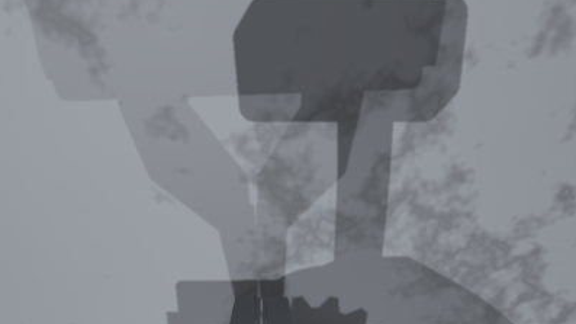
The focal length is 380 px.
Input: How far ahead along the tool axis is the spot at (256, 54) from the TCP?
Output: 0.3 inches
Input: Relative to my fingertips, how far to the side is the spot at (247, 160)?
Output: Left: 0.2 inches
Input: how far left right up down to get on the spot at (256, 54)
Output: Left: 0.1 inches / up: 3.1 inches
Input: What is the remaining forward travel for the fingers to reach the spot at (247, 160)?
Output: 0.3 inches
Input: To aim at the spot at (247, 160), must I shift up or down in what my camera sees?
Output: Up
